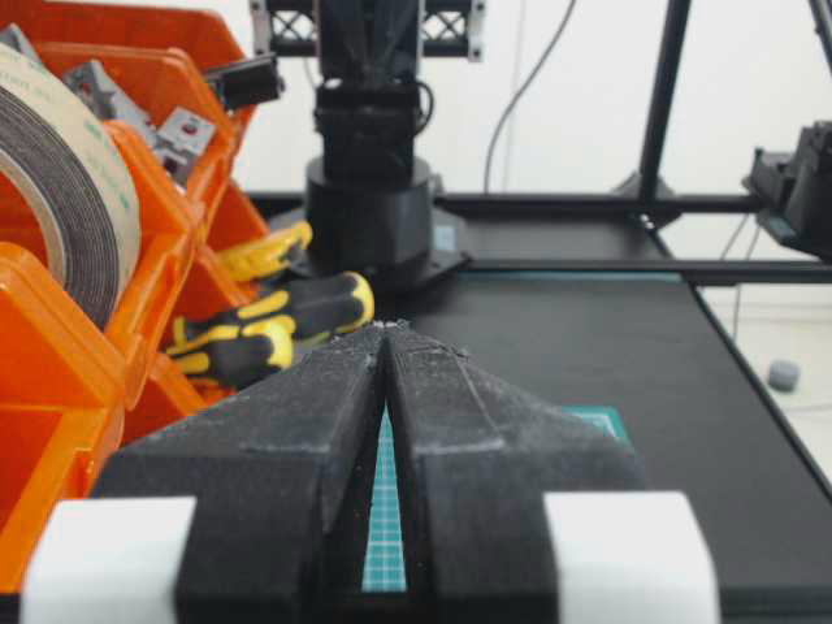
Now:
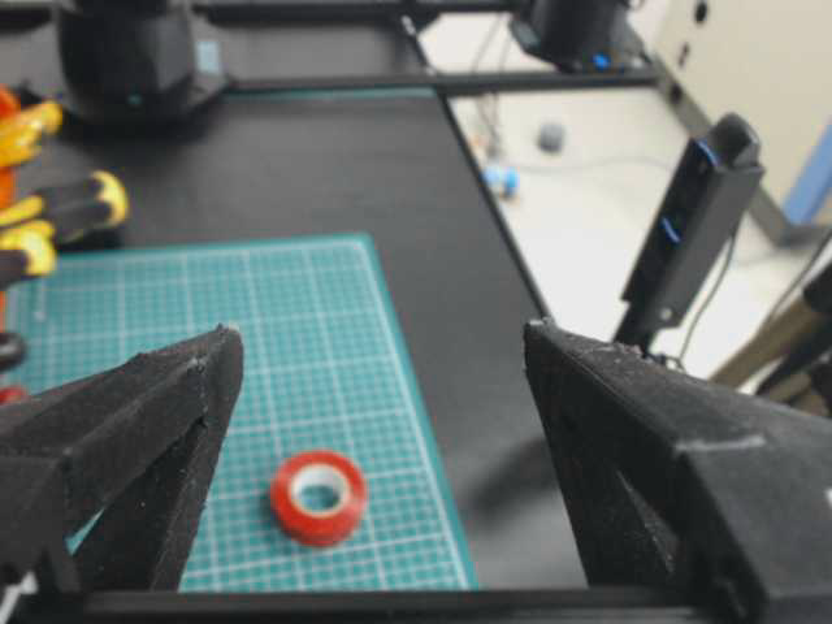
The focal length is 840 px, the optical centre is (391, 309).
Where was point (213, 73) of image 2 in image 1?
[449, 251]
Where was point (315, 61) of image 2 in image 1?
[550, 247]
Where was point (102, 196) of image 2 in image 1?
[351, 295]
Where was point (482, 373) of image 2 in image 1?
[770, 574]
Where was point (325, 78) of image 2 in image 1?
[562, 260]
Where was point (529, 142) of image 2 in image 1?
hidden
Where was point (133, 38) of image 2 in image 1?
[376, 209]
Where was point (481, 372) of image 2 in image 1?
[768, 573]
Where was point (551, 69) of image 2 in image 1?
[811, 259]
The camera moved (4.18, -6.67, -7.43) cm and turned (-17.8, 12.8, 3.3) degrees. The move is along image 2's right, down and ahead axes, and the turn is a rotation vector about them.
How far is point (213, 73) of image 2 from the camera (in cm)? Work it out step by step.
Match in image 1: (449, 251)
Lens distortion: small
With the camera's turn undone = (449, 251) rotated by (17.8, -12.8, -3.3) degrees = (244, -27)
Disparity in y = -27 − 73 = -100 px
Pixels from centre = -27 − 309 = -336 px
Depth = (focal length × move down − pixels from centre × move ahead) ÷ disparity = (840 × (-6.67) − (-336) × (-7.43)) ÷ (-100) = (-5602.8 − 2496.48) ÷ (-100) = -8099.28 ÷ (-100) = 81.0 cm
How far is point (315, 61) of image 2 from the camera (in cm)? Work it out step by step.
Match in image 1: (550, 247)
Lens distortion: small
With the camera's turn undone = (550, 247) rotated by (17.8, -12.8, -3.3) degrees = (352, -32)
Disparity in y = -32 − 61 = -93 px
Pixels from centre = -32 − 309 = -341 px
Depth = (focal length × move down − pixels from centre × move ahead) ÷ disparity = (840 × (-6.67) − (-341) × (-7.43)) ÷ (-93) = (-5602.8 − 2533.63) ÷ (-93) = -8136.43 ÷ (-93) = 87.5 cm
